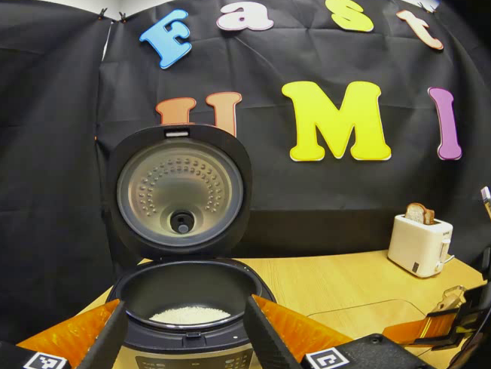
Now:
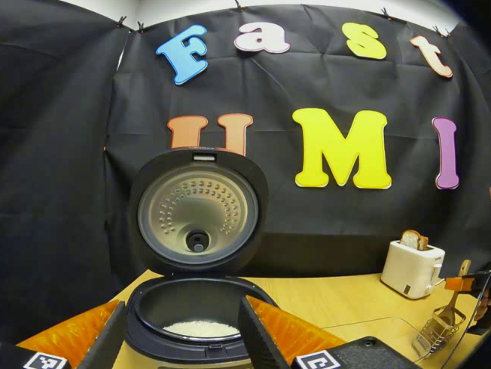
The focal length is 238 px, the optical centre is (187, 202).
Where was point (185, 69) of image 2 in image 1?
[170, 52]
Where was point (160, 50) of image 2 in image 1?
[144, 37]
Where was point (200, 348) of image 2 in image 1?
[186, 336]
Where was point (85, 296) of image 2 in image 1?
[86, 287]
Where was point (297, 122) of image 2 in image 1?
[287, 96]
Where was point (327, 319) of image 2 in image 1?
[331, 301]
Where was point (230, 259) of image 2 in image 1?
[218, 240]
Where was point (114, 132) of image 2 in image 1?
[103, 121]
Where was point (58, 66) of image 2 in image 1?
[42, 62]
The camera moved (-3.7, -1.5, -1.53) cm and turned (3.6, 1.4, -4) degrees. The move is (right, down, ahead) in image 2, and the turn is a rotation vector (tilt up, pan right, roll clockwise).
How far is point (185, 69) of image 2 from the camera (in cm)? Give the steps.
Same point in image 1: (170, 52)
Lens distortion: too large to triangulate
Depth ~ 84.8 cm
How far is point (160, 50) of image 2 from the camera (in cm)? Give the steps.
Same point in image 1: (144, 37)
Lens distortion: too large to triangulate
Depth ~ 88.7 cm
